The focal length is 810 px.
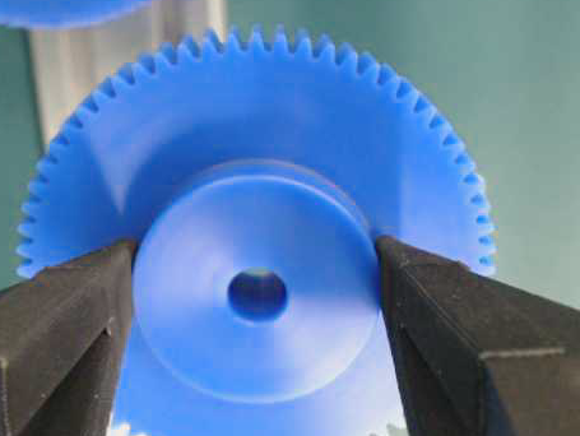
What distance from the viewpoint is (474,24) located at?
0.944ft

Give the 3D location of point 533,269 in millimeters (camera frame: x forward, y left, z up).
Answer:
(314, -94, -20)

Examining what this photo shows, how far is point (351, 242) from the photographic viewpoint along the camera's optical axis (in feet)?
0.514

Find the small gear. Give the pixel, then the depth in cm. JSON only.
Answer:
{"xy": [255, 341], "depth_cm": 16.4}

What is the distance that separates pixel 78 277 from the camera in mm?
133

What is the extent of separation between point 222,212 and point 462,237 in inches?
2.10

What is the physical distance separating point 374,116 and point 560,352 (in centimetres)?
7.9

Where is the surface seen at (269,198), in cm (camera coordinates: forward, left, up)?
(15.4, 0.4, 0.4)

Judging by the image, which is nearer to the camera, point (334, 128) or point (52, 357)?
point (52, 357)

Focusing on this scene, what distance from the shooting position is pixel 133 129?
0.165 meters

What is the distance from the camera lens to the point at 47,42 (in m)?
0.274

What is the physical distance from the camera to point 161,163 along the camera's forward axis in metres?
0.167

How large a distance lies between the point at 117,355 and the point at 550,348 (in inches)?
3.23

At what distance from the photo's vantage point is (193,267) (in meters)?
0.159

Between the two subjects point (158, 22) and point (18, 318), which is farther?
point (158, 22)

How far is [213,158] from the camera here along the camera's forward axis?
16.8 cm

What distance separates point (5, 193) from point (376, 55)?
148 mm

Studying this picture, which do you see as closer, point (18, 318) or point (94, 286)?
point (18, 318)
